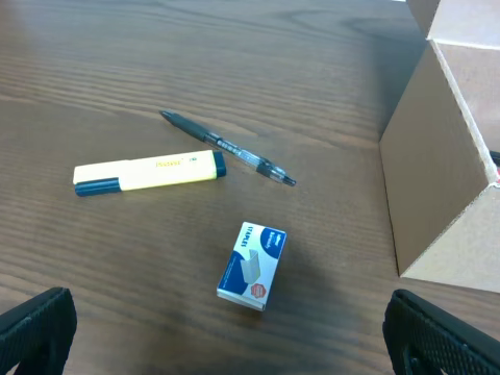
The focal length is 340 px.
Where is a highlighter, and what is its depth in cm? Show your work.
Position in the image: (119, 176)
Edges: (73, 182), (224, 163)
Span in pixels = √((224 - 73)² + (182 - 163)²) = 152 px
Real span ≈ 11.6 cm
Depth = focal length × real span / span in pixels = 340 × 11.6 / 152 = 25.9 cm
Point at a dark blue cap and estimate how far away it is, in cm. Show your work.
Position in the image: (101, 186)
Edges: (75, 190), (119, 184)
Span in pixels = √((119 - 75)² + (190 - 184)²) = 44 px
Real span ≈ 3.3 cm
Depth = focal length × real span / span in pixels = 340 × 3.3 / 44 = 25.5 cm
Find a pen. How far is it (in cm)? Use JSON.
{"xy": [265, 167], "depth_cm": 27.9}
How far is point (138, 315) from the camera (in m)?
0.208
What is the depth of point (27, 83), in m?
0.351
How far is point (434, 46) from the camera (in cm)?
22.7
